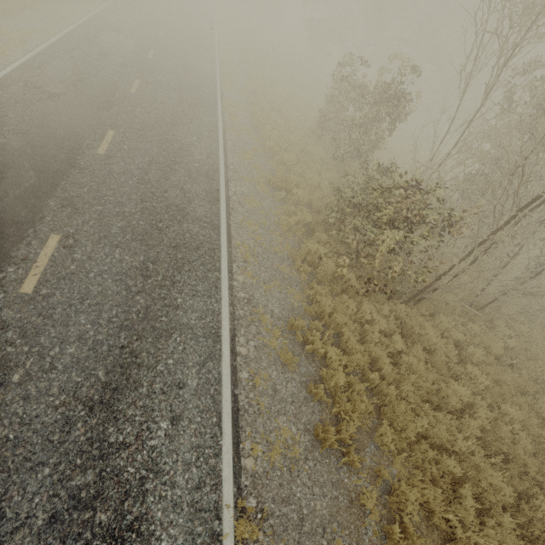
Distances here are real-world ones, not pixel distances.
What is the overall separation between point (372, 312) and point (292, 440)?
4.27 m

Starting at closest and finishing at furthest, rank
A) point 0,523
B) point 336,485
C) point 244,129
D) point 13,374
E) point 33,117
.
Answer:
point 0,523, point 13,374, point 336,485, point 33,117, point 244,129

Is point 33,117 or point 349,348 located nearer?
point 349,348

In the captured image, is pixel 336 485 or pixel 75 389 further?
pixel 336 485

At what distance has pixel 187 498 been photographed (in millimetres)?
3945

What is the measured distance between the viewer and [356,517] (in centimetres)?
470

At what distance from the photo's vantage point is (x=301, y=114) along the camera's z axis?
16547mm

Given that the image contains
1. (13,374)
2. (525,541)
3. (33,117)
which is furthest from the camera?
(33,117)

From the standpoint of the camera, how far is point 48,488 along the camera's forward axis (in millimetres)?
3484

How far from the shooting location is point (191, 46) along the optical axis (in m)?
18.2

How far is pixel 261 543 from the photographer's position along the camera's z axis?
4051 mm

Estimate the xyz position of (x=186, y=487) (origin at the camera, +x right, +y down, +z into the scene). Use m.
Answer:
(-1.27, 3.17, 4.02)

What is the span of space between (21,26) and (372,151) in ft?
54.5

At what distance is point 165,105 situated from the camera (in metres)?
11.4

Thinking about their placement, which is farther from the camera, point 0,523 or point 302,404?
point 302,404

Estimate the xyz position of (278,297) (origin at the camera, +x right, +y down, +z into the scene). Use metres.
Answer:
(0.17, 0.67, 7.25)

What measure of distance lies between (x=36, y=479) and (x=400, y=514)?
5.86 m

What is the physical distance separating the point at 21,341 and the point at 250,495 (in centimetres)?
442

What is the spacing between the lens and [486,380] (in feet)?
25.7

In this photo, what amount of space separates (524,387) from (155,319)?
1031 centimetres

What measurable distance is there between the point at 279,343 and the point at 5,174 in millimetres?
7523

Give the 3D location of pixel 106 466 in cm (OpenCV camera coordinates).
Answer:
(-233, 272, 382)

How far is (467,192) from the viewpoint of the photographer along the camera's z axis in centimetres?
1241
